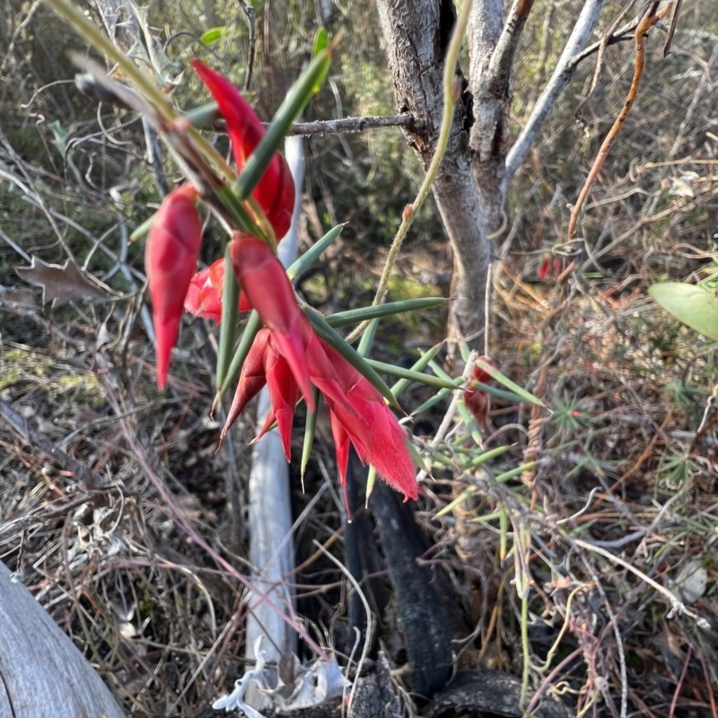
Can u tell how long the red tubular flower seen at (171,269) is
Measure in metres. Roughly is fine.
Answer: 0.02 metres
So how far is the green pointed leaf seen at (283,123) from the red tubular flower seen at (171,269)?
[1] 0.02 metres [2] 0.01 metres
Answer: 1
How far does the green pointed leaf seen at (283,123) extend at its longest (metres)? Roughly is fine.
Answer: 0.02 metres
